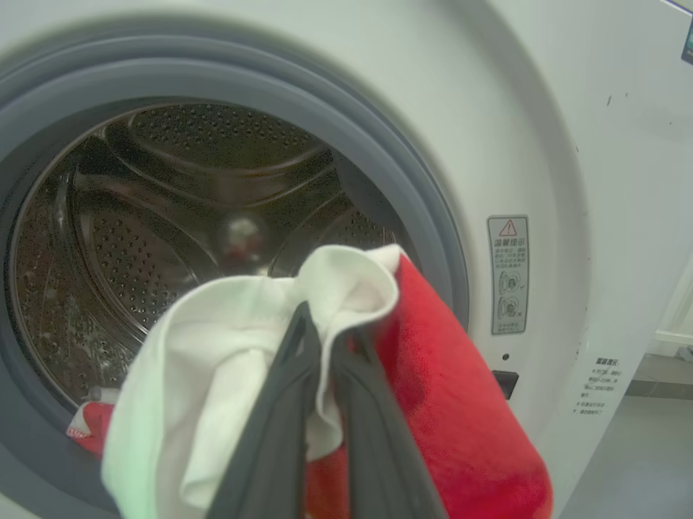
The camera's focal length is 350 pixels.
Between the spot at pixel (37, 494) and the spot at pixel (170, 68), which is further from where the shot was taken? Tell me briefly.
The spot at pixel (37, 494), I'd say.
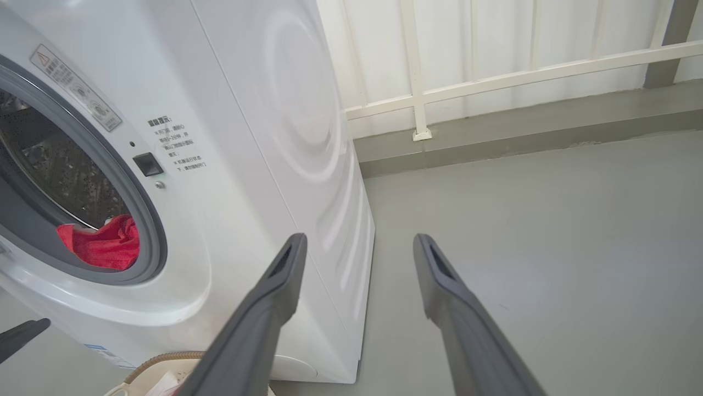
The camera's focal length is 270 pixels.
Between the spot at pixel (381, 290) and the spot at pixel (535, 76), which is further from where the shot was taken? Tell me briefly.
The spot at pixel (535, 76), I'd say.
